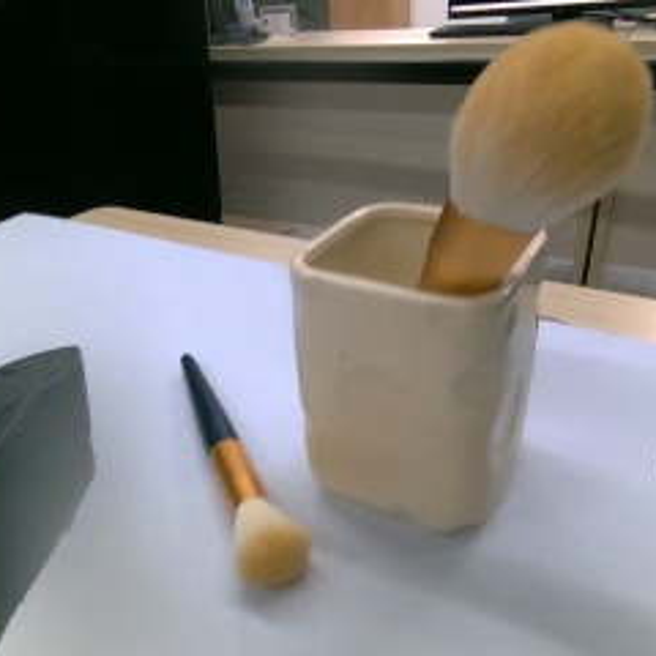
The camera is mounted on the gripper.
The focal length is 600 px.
Whats the length of the brush at (x=550, y=129)
I need it in mm. Digits only.
74
How wide should I open the fingers to get around the brush at (x=550, y=129)? I need it in mm. Digits only.
39
